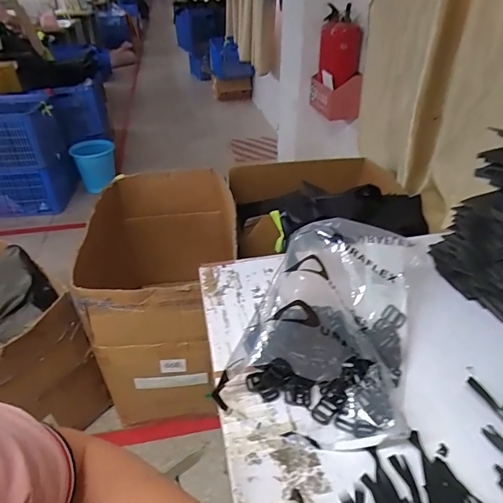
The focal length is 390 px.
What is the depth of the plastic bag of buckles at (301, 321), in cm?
57.0
